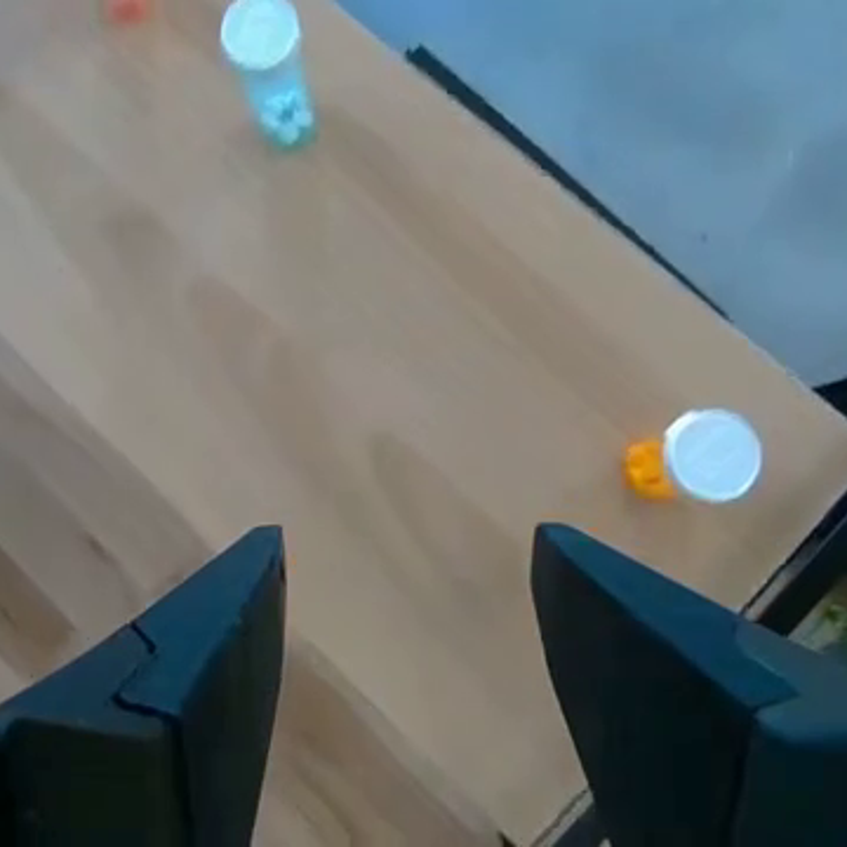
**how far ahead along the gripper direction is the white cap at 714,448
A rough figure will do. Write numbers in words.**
twelve centimetres

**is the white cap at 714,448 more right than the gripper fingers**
yes

